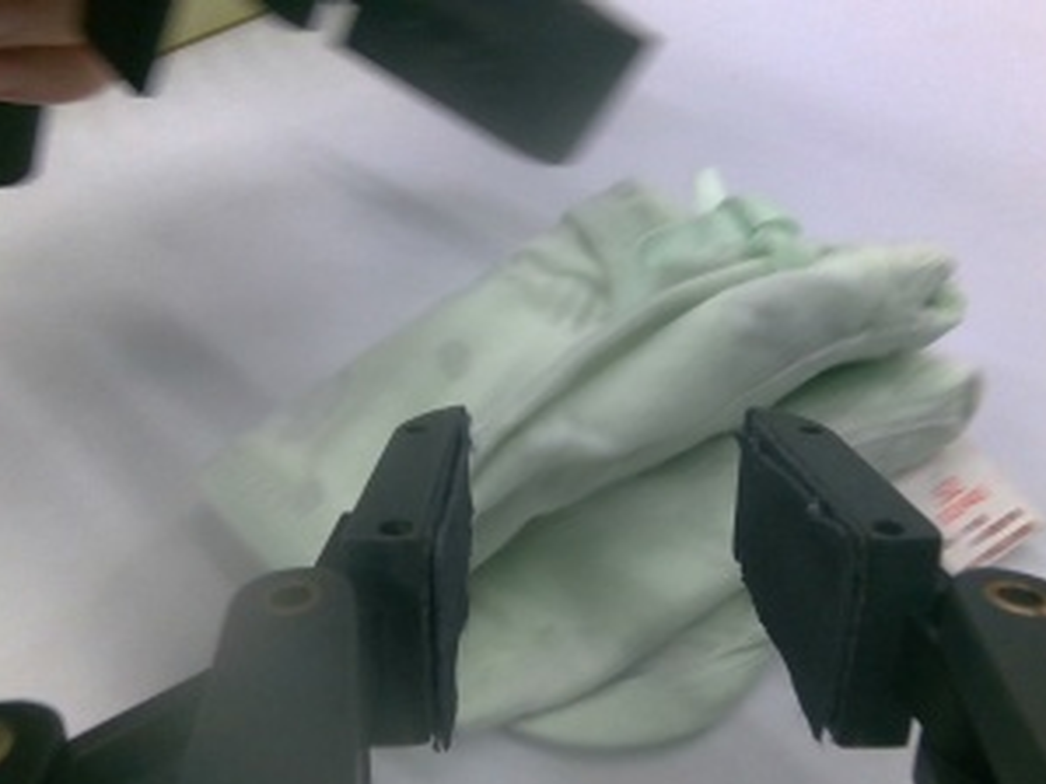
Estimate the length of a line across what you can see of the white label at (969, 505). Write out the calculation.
Physical size ~ 2.4 cm
Edge pixels: (938, 457), (1002, 557)
Apparent size = sqrt((1002 - 938)**2 + (557 - 457)**2) = 119 px
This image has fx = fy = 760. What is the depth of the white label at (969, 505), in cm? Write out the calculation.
Distance = focal length * physical size / apparent size = 760 * 2.4 / 119 = 15.3 cm
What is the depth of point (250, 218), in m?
0.236
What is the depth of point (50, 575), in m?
0.163
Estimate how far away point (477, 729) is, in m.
0.136
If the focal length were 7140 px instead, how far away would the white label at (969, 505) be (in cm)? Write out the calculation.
Distance = focal length * physical size / apparent size = 7140 * 2.4 / 119 = 144.0 cm
